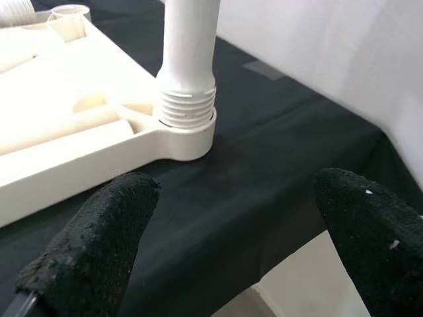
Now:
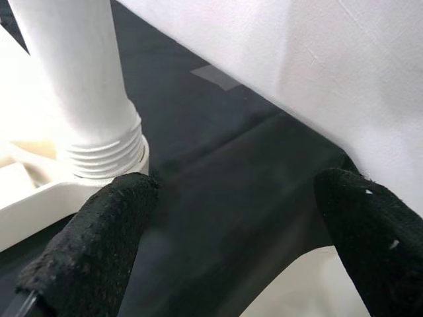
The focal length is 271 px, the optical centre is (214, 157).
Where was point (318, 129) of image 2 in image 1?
[357, 113]
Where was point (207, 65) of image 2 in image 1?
[256, 60]
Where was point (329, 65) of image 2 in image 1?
[366, 54]
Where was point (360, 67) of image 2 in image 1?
[394, 55]
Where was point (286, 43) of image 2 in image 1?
[328, 38]
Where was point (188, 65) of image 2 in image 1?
[238, 62]
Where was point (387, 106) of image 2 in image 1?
[419, 87]
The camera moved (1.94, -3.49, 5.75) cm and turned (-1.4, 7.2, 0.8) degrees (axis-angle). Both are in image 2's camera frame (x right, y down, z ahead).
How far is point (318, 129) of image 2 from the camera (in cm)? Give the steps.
Match in image 1: (357, 113)
Lens distortion: small
Without the rotation = (357, 113) rotated by (1.4, -7.2, -0.8) degrees = (316, 107)
Disparity in y = 107 - 129 = -22 px
Pixels from centre = 107 - 157 = -50 px
Depth = (focal length * move down - pixels from centre * move ahead) / disparity = (271 * (-3.49) - (-50) * 5.75) / (-22) = (-945.79 - (-287.5)) / (-22) = -658.29 / (-22) = 29.9 cm
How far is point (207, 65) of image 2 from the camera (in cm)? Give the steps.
Match in image 1: (256, 60)
Lens distortion: small
Without the rotation = (256, 60) rotated by (1.4, -7.2, -0.8) degrees = (220, 53)
Disparity in x = 220 - 207 = 13 px
Pixels from centre = 220 - 214 = 6 px
Depth = (focal length * move right - pixels from centre * move ahead) / disparity = (271 * 1.94 - 6 * 5.75) / 13 = (525.74 - 34.5) / 13 = 491.24 / 13 = 37.8 cm
